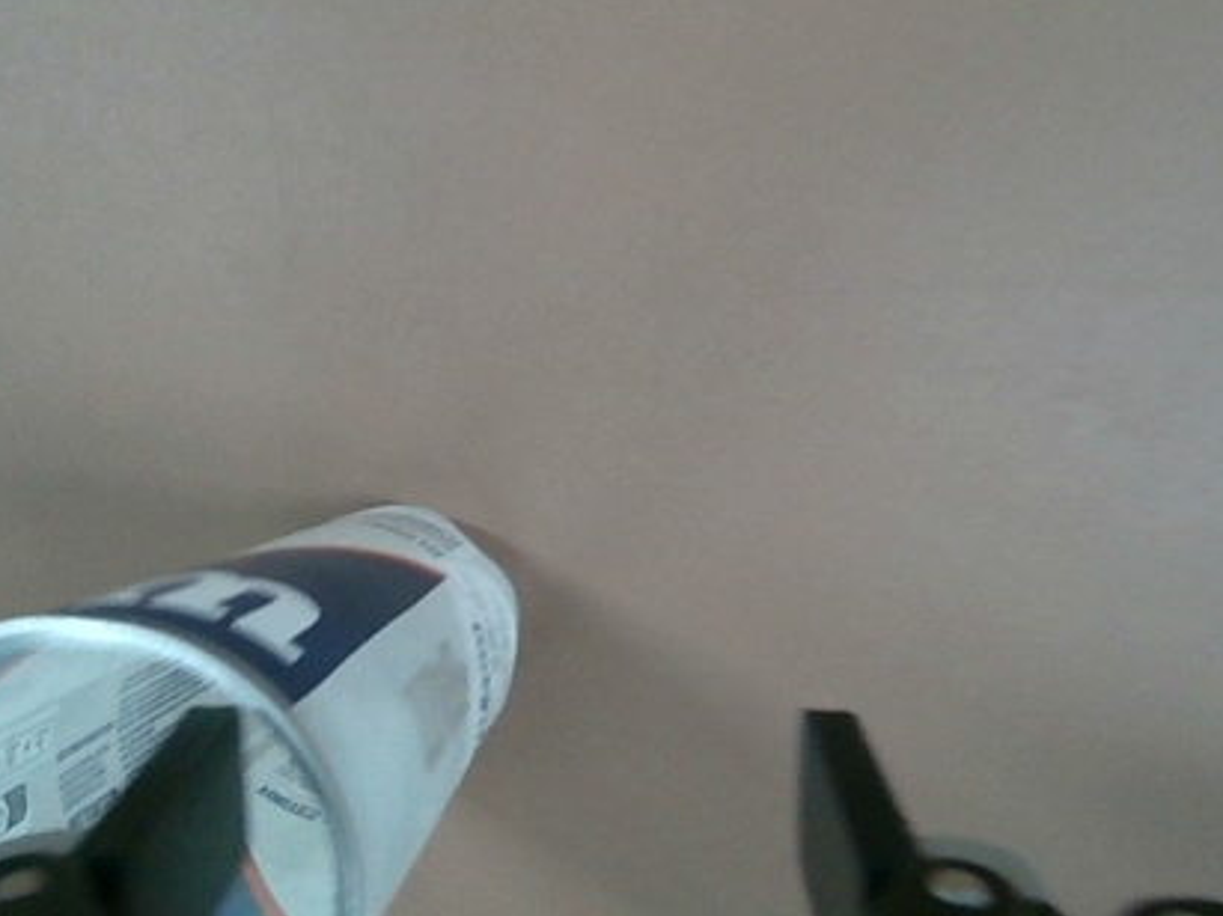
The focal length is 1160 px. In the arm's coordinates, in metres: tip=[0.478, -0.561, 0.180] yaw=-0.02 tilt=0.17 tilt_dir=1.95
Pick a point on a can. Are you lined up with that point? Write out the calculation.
Can: pixel (358, 658)
Where the gripper would land: (601, 604)
Error right in the picture ≈ -0.034 m
Error up in the picture ≈ 0.011 m (as if seen from straight overhead; perspective puts the point's pixel below the landing spot)
Picture right, in the arm's axes = (cos(yaw), sin(yaw)) = (cos(-0.02), sin(-0.02)) = (1.000, -0.020)
Picture up, in the arm's axes = (-sin(yaw), cos(yaw)) = (0.020, 1.000)
Move = error right × picture right + error up × picture up = -0.034 × (1.000, -0.020) + 0.011 × (0.020, 1.000) = (-0.034, 0.012) m
Goal = tip + move = (0.478, -0.561) + (-0.034, 0.012) = (0.444, -0.549) m
Length of the move = √((-0.034)² + 0.012²) = 0.036 m
Lined up (within 0.02 m)? 0.036 ≥ 0.02, so no
